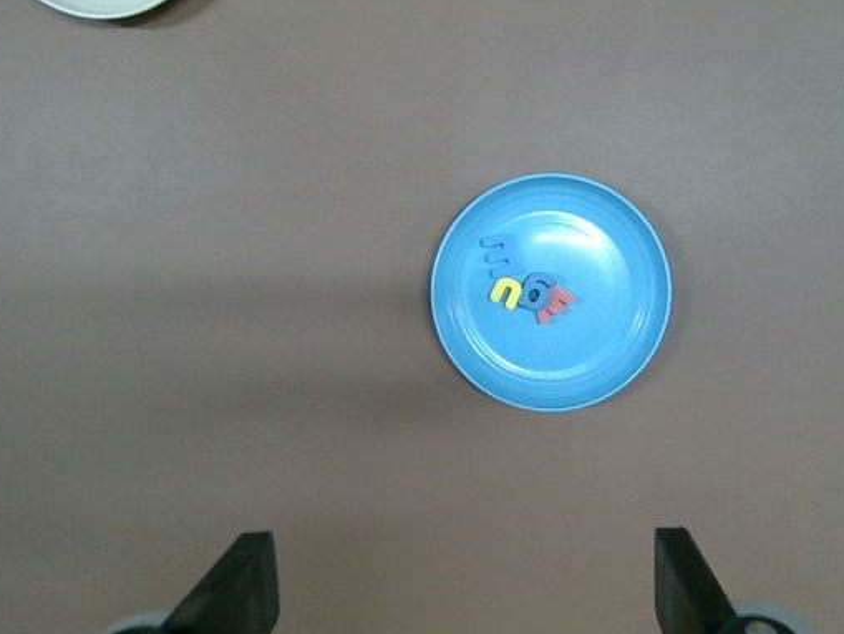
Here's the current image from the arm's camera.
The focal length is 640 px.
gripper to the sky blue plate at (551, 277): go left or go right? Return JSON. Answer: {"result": "right"}
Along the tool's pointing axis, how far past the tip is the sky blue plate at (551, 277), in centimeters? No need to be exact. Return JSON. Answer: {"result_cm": 39}
